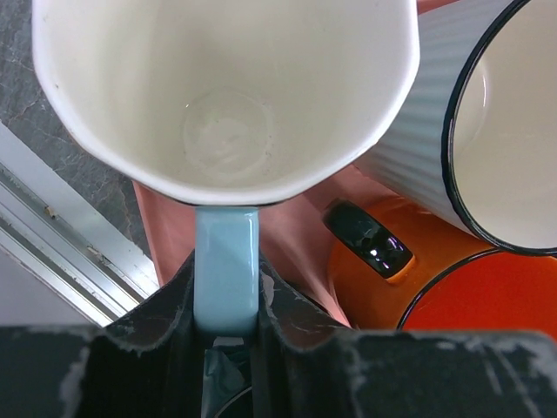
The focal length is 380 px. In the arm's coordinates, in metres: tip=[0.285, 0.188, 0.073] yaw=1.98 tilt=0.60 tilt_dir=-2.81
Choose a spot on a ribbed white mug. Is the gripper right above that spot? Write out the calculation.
Ribbed white mug: at (483, 152)
Where the gripper would land: (221, 212)
Gap right in the image: about 0.133 m
Gap up in the image: about 0.035 m
Image right, in the arm's axes = (cos(yaw), sin(yaw)) = (cos(1.98), sin(1.98)) = (-0.398, 0.917)
Image up, in the arm's axes = (-sin(yaw), cos(yaw)) = (-0.917, -0.398)
Move = gap right * image right + gap up * image up = 0.133 * (-0.398, 0.917) + 0.035 * (-0.917, -0.398) = (-0.085, 0.108) m
Target = tip + move = (0.285, 0.188) + (-0.085, 0.108) = (0.200, 0.296) m
Length of the move = sqrt((-0.085)^2 + 0.108^2) = 0.137 m
Lined up (within 0.02 m)? 0.137 >= 0.02, so no
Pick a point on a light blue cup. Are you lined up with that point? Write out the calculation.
Light blue cup: at (227, 97)
Where the gripper would land: (221, 212)
Gap right in the image: about 0.002 m
Gap up in the image: about 0.061 m
Image right, in the arm's axes = (cos(yaw), sin(yaw)) = (cos(1.98), sin(1.98)) = (-0.398, 0.917)
Image up, in the arm's axes = (-sin(yaw), cos(yaw)) = (-0.917, -0.398)
Move = gap right * image right + gap up * image up = 0.002 * (-0.398, 0.917) + 0.061 * (-0.917, -0.398) = (-0.057, -0.022) m
Target = tip + move = (0.285, 0.188) + (-0.057, -0.022) = (0.228, 0.166) m
Length of the move = sqrt((-0.057)^2 + (-0.022)^2) = 0.061 m
Lined up (within 0.02 m)? 0.061 >= 0.02, so no
